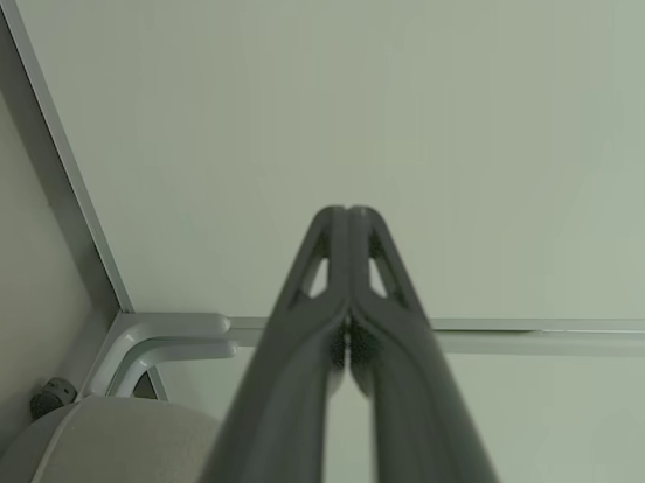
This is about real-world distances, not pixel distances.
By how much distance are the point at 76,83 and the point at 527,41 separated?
20.68 inches

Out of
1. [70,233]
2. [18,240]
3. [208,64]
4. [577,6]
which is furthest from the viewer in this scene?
[70,233]

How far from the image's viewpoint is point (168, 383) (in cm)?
104.4

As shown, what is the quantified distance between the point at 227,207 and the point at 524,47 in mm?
423

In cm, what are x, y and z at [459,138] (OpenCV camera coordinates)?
(16.6, -12.5, 67.5)

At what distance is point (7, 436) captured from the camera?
759 millimetres

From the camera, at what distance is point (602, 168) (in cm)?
67.2

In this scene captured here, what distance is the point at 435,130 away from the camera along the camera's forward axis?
671 millimetres

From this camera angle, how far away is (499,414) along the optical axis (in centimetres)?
95.3

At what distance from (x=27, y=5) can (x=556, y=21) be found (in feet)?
1.905

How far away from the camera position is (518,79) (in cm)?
61.8

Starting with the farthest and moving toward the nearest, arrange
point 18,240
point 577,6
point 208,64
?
point 18,240 → point 208,64 → point 577,6

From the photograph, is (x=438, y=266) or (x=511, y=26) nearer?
(x=511, y=26)

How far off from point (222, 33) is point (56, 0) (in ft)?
0.621

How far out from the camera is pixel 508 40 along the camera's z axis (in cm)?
59.1

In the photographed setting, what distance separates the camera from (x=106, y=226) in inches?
32.30

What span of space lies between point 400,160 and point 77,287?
55.4 centimetres

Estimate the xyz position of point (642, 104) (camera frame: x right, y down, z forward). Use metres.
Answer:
(0.355, -0.152, 0.614)

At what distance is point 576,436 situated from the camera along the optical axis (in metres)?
0.973

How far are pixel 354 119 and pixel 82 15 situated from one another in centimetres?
33.2

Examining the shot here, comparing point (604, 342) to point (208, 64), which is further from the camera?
point (604, 342)

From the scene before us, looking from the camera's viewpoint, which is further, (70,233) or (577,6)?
(70,233)

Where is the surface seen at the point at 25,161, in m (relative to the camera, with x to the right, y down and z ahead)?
(-0.404, -0.110, 0.773)
